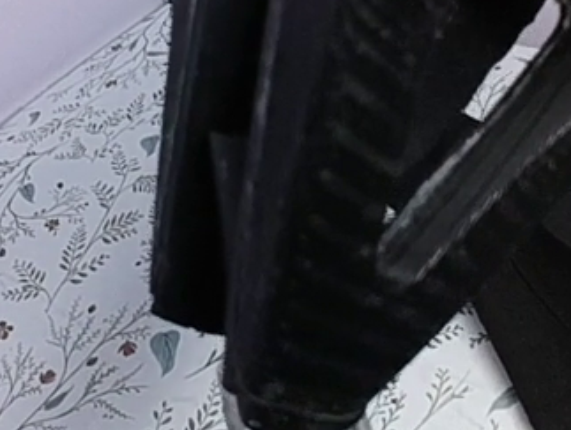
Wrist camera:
- At what distance from the camera does the spot at 154,61 appear in millimeters? Digits only.
= 647
- Estimate the extra distance from the camera to the spot at 133,71 compared with the spot at 228,236. (in millimeters) Digits only.
= 576
- Depth of the spot at 499,308 from the viewer in millimeters? Digits only.
= 325
- Depth to the spot at 190,101, please. (in millimeters) Digits only.
= 63
- distance camera the spot at 568,241
(in millimeters) Digits only.
= 305
- From where this photo was taken, how far away is the spot at 38,53 in millimeters? Digits only.
= 652
